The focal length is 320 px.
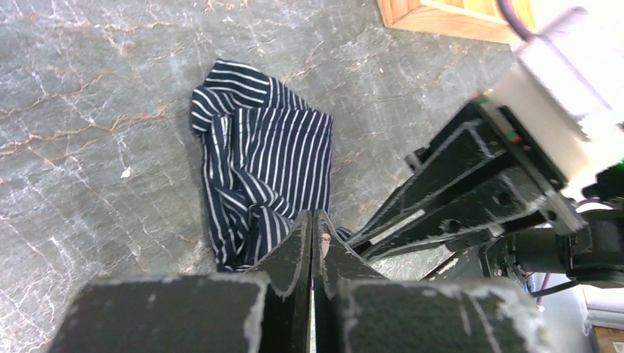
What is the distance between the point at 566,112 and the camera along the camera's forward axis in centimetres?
12.3

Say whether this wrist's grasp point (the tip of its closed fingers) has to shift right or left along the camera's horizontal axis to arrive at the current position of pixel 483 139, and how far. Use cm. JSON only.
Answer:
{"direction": "right", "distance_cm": 8.2}

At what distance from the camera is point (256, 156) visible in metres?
0.22

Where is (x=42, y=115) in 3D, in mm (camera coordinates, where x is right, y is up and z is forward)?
(-137, 31, 157)

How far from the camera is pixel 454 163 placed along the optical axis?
165 mm

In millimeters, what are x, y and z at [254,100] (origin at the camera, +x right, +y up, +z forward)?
(-44, 55, 225)

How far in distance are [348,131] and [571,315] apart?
637 millimetres

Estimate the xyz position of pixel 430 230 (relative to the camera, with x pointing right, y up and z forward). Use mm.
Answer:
(64, -30, 178)

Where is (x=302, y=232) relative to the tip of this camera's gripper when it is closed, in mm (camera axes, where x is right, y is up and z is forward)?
(-3, -1, -38)

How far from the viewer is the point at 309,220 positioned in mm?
128

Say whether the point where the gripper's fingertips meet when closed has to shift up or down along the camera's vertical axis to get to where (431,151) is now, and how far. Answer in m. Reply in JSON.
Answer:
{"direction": "up", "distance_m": 0.036}

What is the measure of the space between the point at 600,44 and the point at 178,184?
0.665 ft

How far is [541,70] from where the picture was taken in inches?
4.37

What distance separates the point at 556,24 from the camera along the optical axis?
10.9 cm

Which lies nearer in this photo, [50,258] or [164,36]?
[50,258]

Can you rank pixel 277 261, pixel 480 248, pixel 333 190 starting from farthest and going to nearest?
pixel 480 248 → pixel 333 190 → pixel 277 261

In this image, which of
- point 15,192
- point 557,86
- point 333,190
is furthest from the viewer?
point 333,190

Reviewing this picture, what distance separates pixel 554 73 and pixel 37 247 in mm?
228

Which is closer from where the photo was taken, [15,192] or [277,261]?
[277,261]

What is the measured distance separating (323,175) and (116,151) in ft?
0.46

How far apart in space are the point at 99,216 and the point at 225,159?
0.07m

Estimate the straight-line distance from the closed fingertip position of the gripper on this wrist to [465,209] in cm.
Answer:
8.1

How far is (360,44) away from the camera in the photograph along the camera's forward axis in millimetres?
328

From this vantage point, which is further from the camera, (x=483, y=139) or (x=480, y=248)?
(x=480, y=248)

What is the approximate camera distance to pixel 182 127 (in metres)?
0.20

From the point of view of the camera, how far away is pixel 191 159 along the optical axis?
0.20 meters

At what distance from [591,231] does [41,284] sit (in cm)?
50.7
